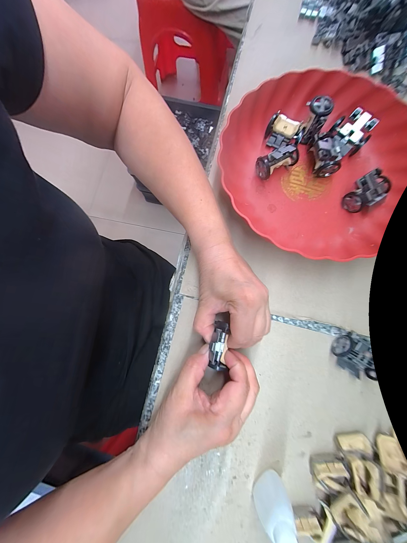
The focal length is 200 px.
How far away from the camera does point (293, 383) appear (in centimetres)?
23.7

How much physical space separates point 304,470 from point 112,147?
428 millimetres

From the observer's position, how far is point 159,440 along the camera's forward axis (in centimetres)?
17.9

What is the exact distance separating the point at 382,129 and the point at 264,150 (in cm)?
15.0

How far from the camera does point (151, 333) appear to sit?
1.195 ft

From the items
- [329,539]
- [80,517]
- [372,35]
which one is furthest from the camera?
[372,35]

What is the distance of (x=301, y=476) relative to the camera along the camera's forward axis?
0.221 metres

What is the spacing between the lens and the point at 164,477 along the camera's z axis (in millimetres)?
179

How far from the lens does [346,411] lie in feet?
0.752

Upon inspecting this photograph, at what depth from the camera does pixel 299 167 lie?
0.285m

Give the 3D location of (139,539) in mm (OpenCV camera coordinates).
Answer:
(-67, 281, 212)

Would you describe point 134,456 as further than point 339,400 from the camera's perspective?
No

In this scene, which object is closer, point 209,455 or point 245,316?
point 245,316

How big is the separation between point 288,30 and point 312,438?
0.592 meters

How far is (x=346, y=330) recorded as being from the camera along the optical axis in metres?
0.244

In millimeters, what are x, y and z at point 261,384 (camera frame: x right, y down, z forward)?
(69, 133, 238)

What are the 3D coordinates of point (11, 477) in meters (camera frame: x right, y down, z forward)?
(-0.119, 0.128, 0.125)

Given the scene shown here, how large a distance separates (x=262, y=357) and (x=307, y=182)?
0.243 meters

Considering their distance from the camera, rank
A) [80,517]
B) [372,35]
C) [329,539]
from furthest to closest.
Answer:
[372,35], [329,539], [80,517]

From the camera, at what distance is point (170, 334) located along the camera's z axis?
0.248m

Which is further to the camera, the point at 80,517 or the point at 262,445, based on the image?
the point at 262,445

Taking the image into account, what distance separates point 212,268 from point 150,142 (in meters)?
0.146

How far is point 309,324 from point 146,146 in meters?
0.275
